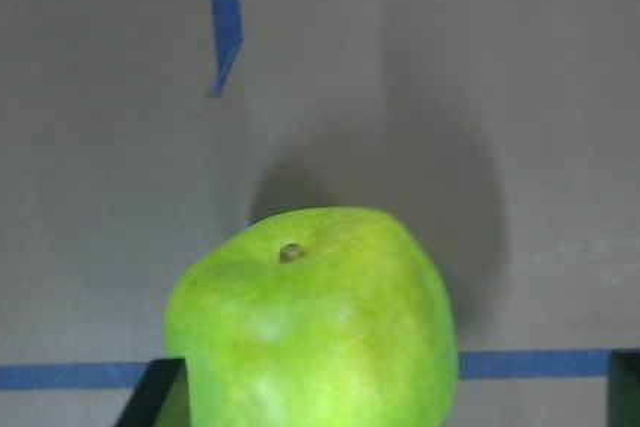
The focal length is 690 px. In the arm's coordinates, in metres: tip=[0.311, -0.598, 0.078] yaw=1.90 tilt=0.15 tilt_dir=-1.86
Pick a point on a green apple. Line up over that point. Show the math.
Green apple: at (311, 328)
Spot straight below the gripper: (397, 341)
Offset right in the image: about -0.022 m
Offset up in the image: about 0.004 m
Image right, in the arm's axes = (cos(yaw), sin(yaw)) = (cos(1.90), sin(1.90)) = (-0.323, 0.946)
Image up, in the arm's axes = (-sin(yaw), cos(yaw)) = (-0.946, -0.323)
Move = offset right * image right + offset up * image up = -0.022 * (-0.323, 0.946) + 0.004 * (-0.946, -0.323) = (0.003, -0.022) m
Target = tip + move = (0.311, -0.598) + (0.003, -0.022) = (0.314, -0.620) m
Length of the move = sqrt(0.003^2 + (-0.022)^2) = 0.022 m
Already lined up (within 0.02 m)? 0.022 >= 0.02, so no
